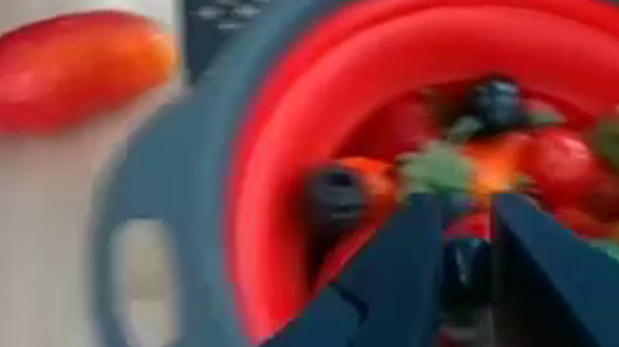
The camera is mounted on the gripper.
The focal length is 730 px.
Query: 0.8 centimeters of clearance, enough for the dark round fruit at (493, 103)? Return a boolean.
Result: False
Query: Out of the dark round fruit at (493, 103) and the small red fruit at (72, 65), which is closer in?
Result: That would be the dark round fruit.
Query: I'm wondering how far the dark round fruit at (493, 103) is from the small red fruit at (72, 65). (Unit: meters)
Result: They're about 0.258 meters apart.
